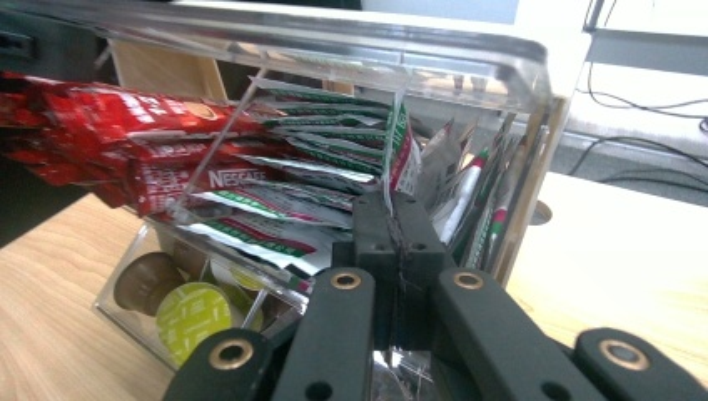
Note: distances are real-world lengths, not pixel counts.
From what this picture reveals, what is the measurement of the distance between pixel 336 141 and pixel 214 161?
0.194 ft

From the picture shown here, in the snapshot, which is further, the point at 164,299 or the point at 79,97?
the point at 164,299

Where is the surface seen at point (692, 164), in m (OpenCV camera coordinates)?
(1.409, -0.147, 1.501)

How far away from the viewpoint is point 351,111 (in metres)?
0.159

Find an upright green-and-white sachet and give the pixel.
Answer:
[399,154]

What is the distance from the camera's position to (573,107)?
1.837 metres

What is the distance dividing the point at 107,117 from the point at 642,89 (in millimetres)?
2436

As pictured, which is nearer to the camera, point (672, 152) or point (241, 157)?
point (241, 157)

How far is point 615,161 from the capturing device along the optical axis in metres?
1.559

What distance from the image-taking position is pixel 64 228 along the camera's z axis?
46.8cm

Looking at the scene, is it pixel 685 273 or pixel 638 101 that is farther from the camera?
pixel 638 101

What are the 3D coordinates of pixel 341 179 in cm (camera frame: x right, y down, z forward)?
(-0.5, -0.9, 15.4)

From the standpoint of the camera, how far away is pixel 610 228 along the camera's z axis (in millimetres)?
396

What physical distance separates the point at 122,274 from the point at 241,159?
18.2cm

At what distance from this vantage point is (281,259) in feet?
0.452

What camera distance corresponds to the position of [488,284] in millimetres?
70

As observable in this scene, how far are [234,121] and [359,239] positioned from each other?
0.388 feet

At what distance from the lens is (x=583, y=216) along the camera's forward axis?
1.354ft
